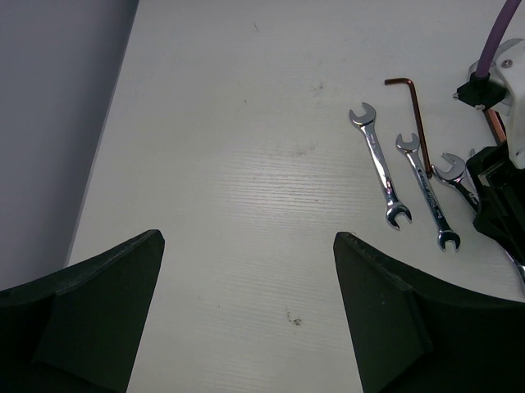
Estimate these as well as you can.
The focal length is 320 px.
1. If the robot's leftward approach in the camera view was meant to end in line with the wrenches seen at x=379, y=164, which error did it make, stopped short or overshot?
overshot
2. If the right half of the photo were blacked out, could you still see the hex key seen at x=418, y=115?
no
